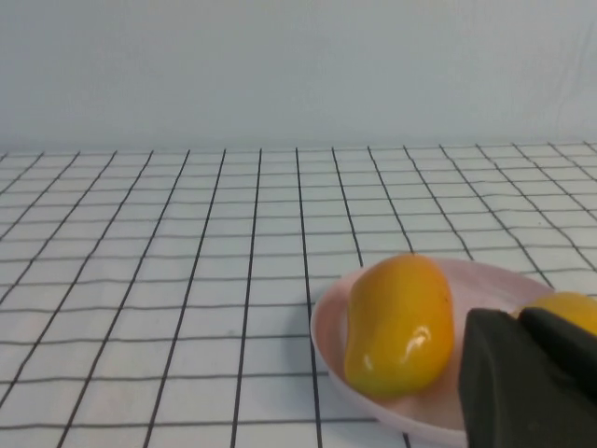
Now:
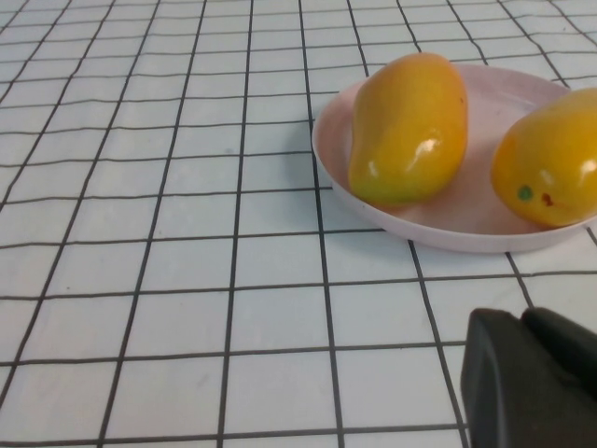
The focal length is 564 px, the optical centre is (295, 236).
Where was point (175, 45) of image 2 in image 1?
[187, 228]
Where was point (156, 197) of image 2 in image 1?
[160, 379]
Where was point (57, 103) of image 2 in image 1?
[73, 281]
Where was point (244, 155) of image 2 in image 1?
[246, 337]
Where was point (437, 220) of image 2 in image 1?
[430, 412]
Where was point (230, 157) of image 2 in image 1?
[233, 339]
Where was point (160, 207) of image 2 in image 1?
[164, 390]
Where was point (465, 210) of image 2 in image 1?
[456, 402]
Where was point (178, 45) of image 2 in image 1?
[189, 228]
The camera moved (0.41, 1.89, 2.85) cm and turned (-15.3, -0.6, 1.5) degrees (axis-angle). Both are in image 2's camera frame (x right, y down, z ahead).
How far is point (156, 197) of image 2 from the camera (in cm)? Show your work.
In image 1: (160, 379)
Lens distortion: small
Without the rotation = (160, 379) rotated by (15.3, 0.6, -1.5) degrees = (172, 229)
Shift in y = 229 - 197 = 32 px
Pixels from centre = 229 - 236 = -7 px
Depth = (focal length · move down - pixels from centre · move ahead) / shift = (564 · 1.89 - (-7) · 2.85) / 32 = (1065.96 - (-19.95)) / 32 = 1085.91 / 32 = 33.9 cm
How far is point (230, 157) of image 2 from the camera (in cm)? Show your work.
In image 1: (233, 339)
Lens distortion: small
Without the rotation = (233, 339) rotated by (15.3, 0.6, -1.5) degrees = (240, 189)
Shift in y = 189 - 157 = 32 px
Pixels from centre = 189 - 236 = -47 px
Depth = (focal length · move down - pixels from centre · move ahead) / shift = (564 · 1.89 - (-47) · 2.85) / 32 = (1065.96 - (-133.95)) / 32 = 1199.91 / 32 = 37.5 cm
